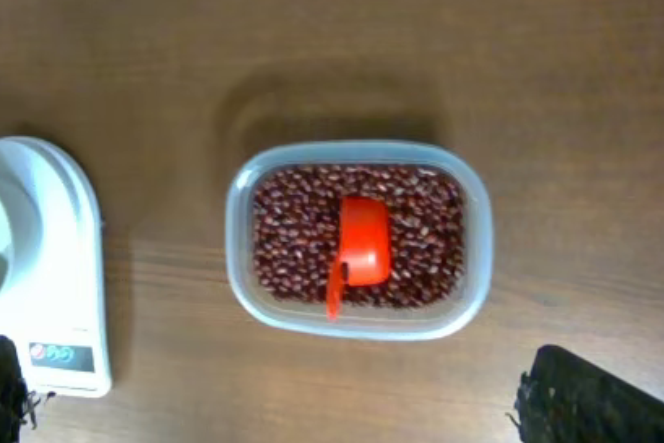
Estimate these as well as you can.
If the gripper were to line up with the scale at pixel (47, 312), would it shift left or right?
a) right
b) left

b

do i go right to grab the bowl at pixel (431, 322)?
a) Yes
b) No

a

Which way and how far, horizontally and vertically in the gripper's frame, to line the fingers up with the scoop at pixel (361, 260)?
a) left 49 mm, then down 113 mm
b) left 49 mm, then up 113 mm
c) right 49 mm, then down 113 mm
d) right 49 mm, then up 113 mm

c

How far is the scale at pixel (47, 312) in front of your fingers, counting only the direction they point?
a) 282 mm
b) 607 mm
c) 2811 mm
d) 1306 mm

a

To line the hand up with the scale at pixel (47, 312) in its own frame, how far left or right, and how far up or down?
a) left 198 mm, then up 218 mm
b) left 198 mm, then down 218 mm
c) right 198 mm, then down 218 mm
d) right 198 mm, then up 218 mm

b

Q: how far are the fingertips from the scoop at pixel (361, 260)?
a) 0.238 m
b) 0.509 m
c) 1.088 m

a

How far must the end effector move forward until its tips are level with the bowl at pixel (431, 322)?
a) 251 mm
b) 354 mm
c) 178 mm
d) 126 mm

c

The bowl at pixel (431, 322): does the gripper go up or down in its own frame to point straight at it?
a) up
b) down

b

